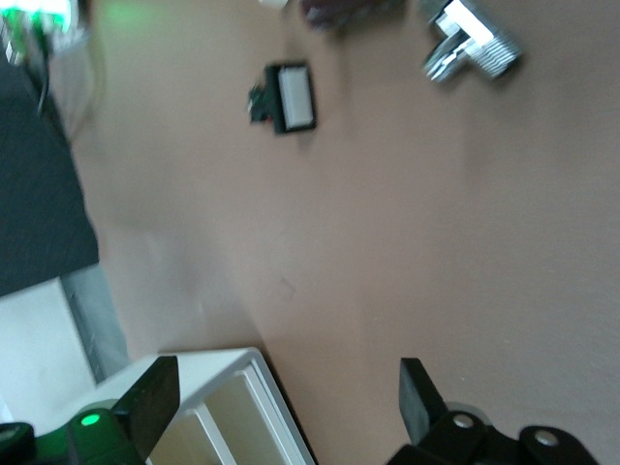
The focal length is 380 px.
Is a metal fitting in the frame? Yes or no?
=> yes
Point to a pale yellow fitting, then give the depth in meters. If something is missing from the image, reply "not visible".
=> not visible
